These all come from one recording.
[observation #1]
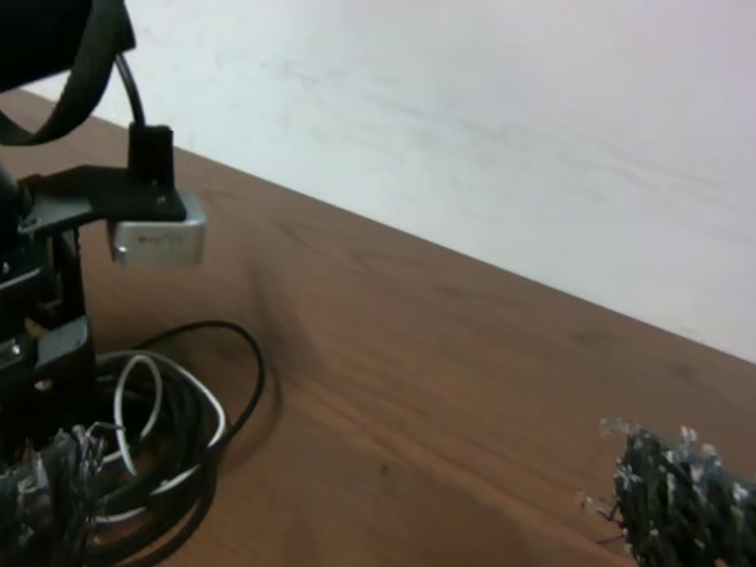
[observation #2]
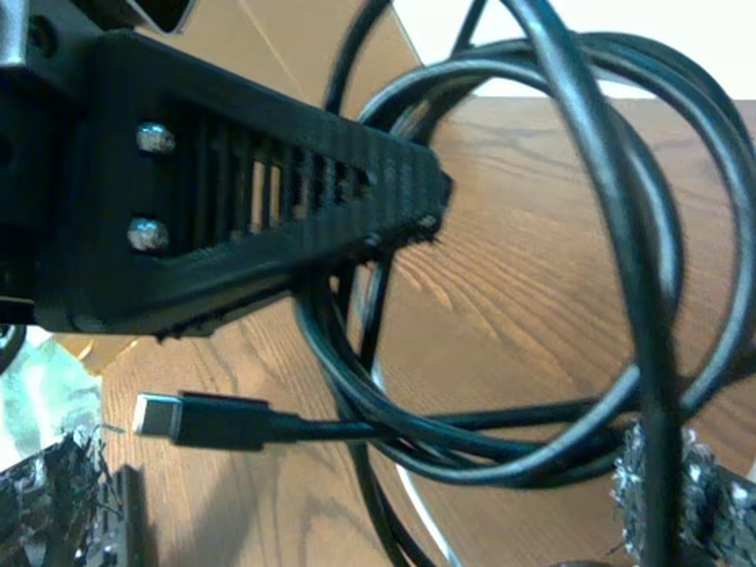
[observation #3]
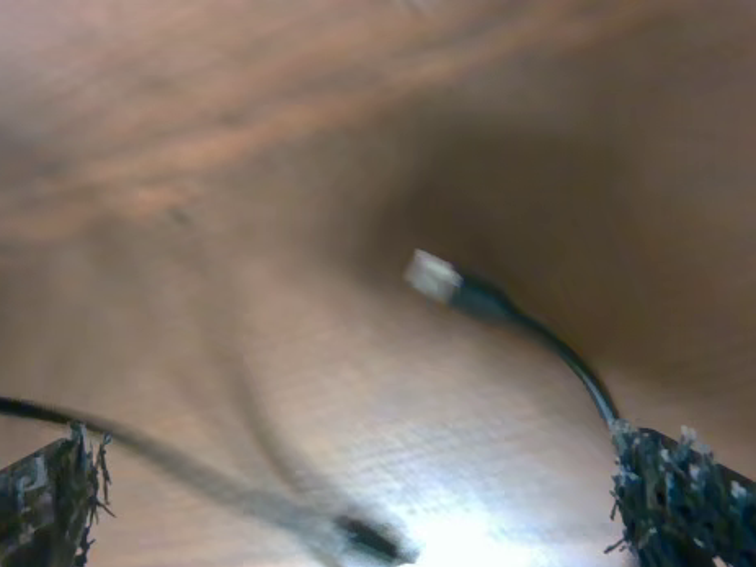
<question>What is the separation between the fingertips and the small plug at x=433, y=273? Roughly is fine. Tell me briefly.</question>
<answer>It measures 4 in.</answer>
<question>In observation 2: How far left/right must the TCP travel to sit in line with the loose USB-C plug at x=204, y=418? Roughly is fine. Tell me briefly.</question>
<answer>For the loose USB-C plug at x=204, y=418: 1 in left.</answer>
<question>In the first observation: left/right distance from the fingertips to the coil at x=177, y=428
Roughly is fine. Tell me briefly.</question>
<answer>4 in left, roughly.</answer>
